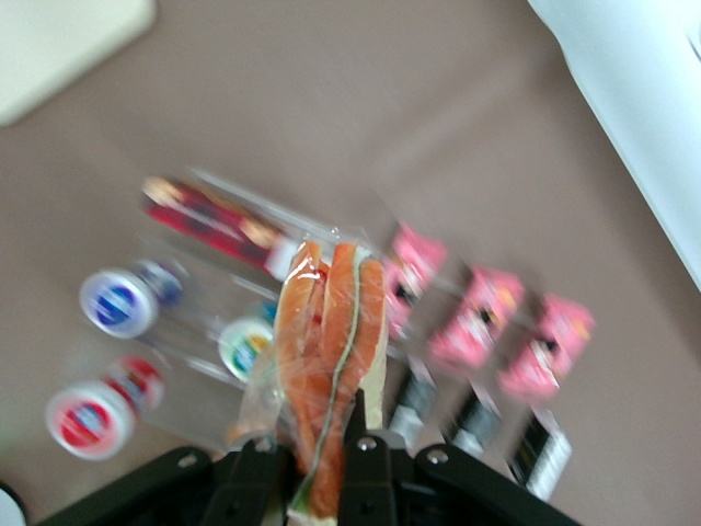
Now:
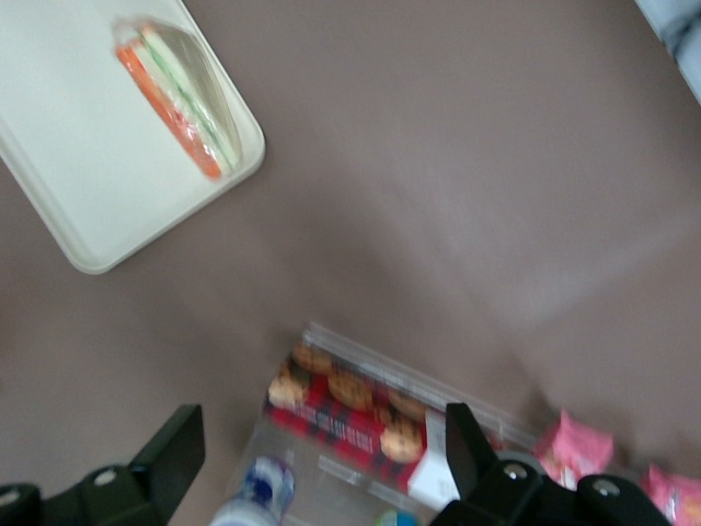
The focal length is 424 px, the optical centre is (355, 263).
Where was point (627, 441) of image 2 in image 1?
[467, 266]
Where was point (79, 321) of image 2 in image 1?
out of view
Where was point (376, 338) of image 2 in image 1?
[255, 181]
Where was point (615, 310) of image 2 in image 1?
[453, 153]
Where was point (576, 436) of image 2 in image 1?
[414, 243]
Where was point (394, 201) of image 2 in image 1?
[267, 58]
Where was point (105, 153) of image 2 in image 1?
out of view
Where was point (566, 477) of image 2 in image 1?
[407, 278]
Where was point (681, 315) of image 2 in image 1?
[505, 157]
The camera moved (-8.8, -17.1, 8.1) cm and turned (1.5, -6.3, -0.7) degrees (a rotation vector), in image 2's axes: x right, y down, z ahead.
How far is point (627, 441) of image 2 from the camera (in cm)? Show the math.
Match in image 1: (467, 266)
Lens distortion: small
Corrected for the turn = (467, 266) rotated by (-1.5, 6.3, 0.7) degrees = (519, 279)
Parallax in y = 279 - 441 = -162 px
Pixels from centre = 279 - 263 = 16 px
Depth = (focal length × move down - pixels from centre × move ahead) / parallax = (424 × (-17.1) - 16 × 8.1) / (-162) = (-7250.4 - 129.6) / (-162) = -7380 / (-162) = 45.6 cm
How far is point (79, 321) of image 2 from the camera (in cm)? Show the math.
Match in image 1: out of view, so can't triangulate
Depth by eye ≈ 49.4 cm
